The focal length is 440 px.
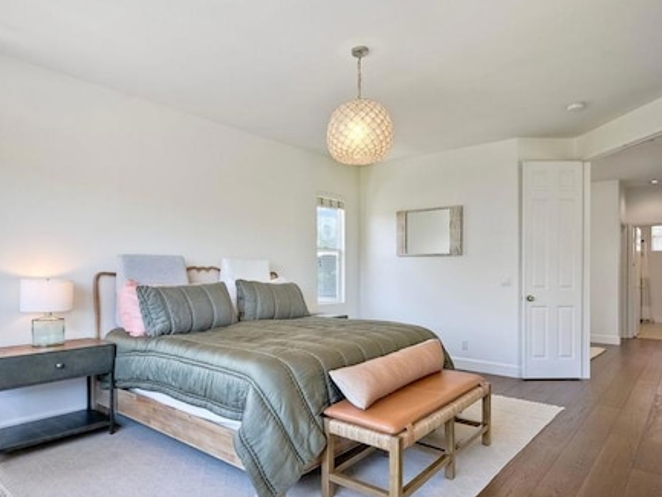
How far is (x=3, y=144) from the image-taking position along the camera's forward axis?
10.1 feet

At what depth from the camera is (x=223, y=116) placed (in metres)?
4.34

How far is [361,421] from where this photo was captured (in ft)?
6.91

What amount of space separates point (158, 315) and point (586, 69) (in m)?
3.59

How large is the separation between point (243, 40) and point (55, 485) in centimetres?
285

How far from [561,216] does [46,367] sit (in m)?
4.96

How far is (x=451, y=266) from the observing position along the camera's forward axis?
5470 mm

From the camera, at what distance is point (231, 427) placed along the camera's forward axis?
2.31m

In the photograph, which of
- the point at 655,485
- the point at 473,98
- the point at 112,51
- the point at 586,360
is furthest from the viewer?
the point at 586,360

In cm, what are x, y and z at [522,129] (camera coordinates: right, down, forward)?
(199, -123, 475)

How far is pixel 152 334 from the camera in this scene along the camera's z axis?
3.07 metres

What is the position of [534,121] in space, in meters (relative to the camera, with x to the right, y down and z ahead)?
(2.00, -1.24, 4.50)

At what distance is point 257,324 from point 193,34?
7.03 feet

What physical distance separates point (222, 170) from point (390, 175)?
243 centimetres

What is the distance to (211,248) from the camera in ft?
14.5

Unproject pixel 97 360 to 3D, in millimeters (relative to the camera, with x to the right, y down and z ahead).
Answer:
(-1638, 784, 3008)

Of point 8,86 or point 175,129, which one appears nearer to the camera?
point 8,86

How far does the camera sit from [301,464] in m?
2.11

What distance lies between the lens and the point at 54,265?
327 cm

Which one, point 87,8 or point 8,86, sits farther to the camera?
point 8,86

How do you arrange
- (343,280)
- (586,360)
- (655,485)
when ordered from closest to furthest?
1. (655,485)
2. (586,360)
3. (343,280)

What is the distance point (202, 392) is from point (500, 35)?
2.81 m

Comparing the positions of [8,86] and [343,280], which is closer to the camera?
[8,86]
